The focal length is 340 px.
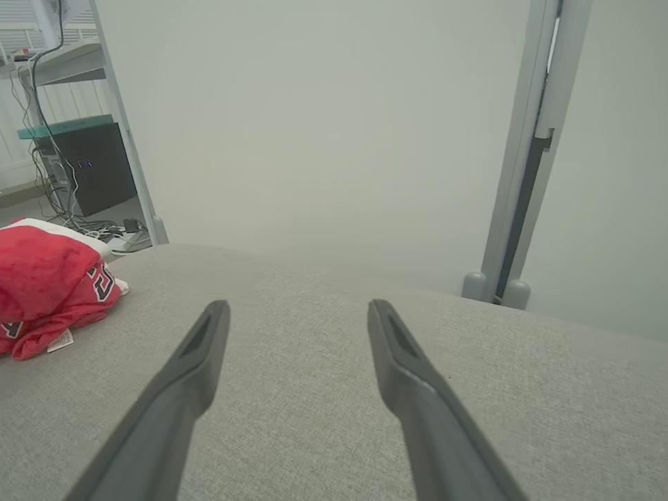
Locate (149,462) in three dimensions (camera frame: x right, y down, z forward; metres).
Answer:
(-0.032, 0.037, 0.054)

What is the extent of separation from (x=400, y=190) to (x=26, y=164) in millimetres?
2968

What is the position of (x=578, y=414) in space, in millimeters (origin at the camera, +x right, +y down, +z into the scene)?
(171, 115, 249)

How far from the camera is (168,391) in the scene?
68 mm

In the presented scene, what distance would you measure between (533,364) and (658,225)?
0.414m

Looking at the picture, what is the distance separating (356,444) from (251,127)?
739 millimetres

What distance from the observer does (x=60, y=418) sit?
241mm

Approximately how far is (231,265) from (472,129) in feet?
1.475

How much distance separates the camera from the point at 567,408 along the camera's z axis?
25.3 centimetres

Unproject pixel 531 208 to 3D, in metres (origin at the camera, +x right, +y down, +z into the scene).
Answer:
(0.325, -0.068, 0.619)

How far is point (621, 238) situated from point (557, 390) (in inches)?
16.67

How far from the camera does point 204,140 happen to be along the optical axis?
2.886 feet

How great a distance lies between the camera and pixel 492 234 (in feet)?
2.186

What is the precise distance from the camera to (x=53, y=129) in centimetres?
171.3

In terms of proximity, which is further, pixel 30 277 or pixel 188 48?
pixel 188 48

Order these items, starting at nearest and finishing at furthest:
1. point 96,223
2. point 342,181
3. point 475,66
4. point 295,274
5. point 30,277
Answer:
point 30,277 < point 295,274 < point 475,66 < point 342,181 < point 96,223

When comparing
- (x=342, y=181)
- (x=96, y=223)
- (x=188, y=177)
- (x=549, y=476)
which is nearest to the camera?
(x=549, y=476)

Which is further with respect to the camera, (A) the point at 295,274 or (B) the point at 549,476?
(A) the point at 295,274

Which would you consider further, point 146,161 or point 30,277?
point 146,161

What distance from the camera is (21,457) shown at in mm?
212

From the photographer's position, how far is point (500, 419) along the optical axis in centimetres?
24.2

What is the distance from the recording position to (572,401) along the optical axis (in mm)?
261

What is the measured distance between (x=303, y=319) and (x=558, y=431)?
0.224 metres
